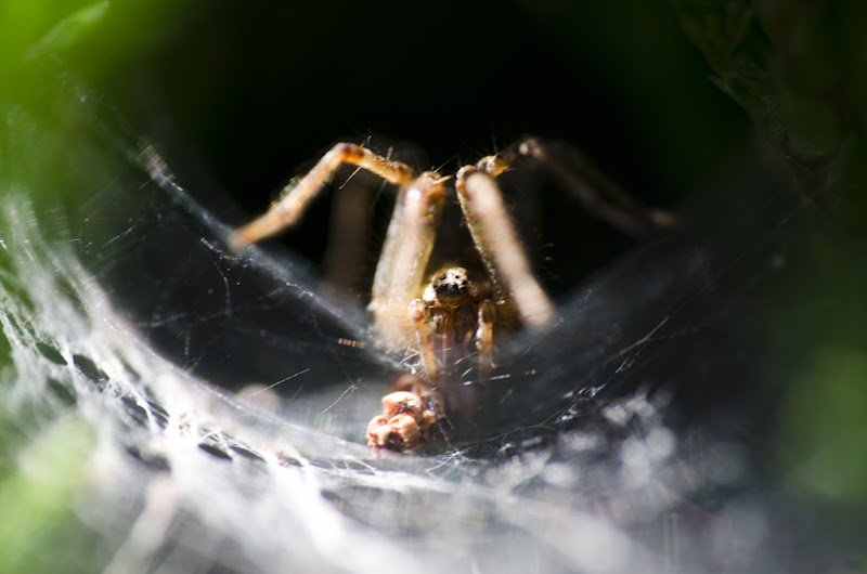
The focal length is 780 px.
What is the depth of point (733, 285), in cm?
2.8
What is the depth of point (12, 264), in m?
0.028
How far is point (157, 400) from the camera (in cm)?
2.9
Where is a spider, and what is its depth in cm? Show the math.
Position in the image: (438, 294)
Edges: (428, 173), (444, 433)
Apparent span = √((444 - 428)² + (433 - 173)²) = 260 px
Real span ≈ 1.1 cm
Depth = focal length · real span / apparent span = 780 · 1.1 / 260 = 3.3 cm
